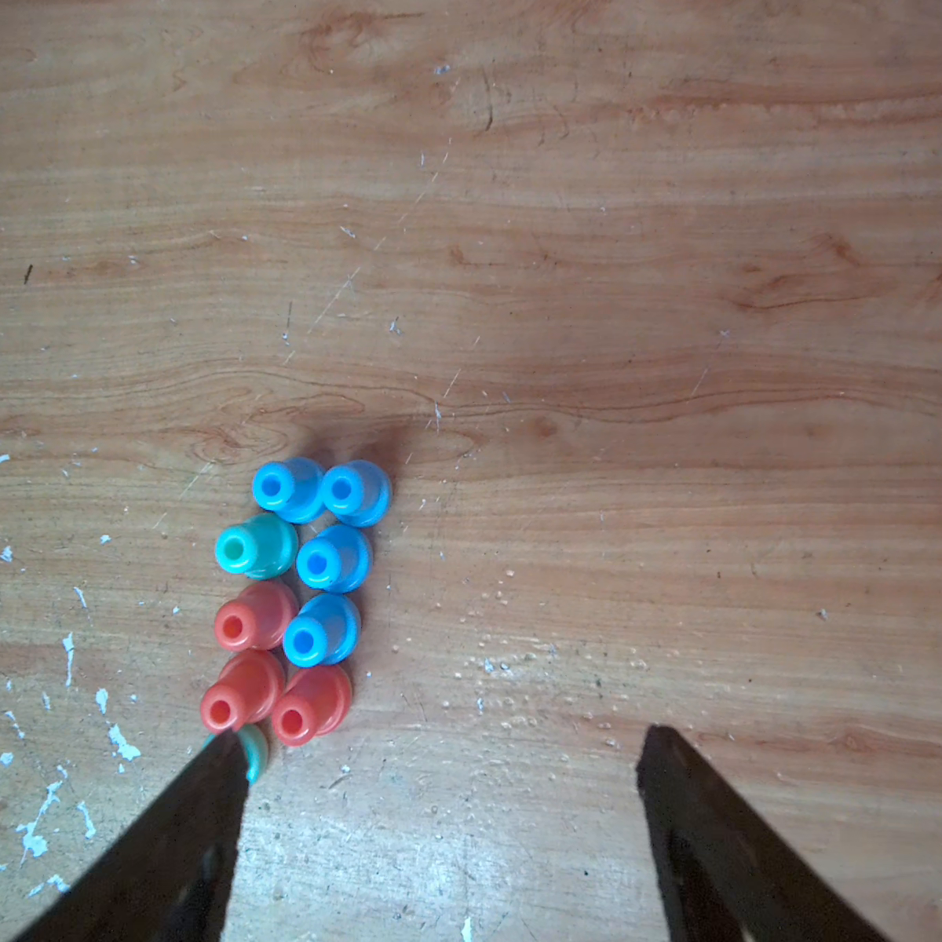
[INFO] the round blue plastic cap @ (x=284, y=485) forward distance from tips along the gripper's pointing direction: 11 cm
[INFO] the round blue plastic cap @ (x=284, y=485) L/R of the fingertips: left
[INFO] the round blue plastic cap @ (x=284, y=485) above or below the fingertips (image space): above
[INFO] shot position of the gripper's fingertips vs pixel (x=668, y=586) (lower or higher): lower
